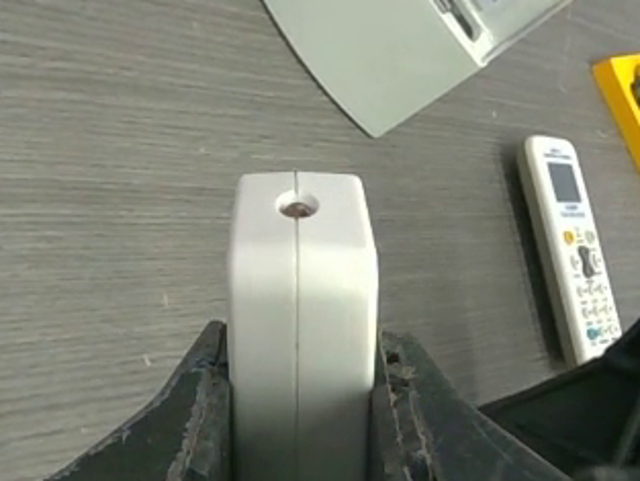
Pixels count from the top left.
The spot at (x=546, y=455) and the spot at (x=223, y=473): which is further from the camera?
The spot at (x=546, y=455).
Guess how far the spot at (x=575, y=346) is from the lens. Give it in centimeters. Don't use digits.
Forty-six centimetres.
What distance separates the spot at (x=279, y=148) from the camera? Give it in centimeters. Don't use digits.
Thirty-seven centimetres.
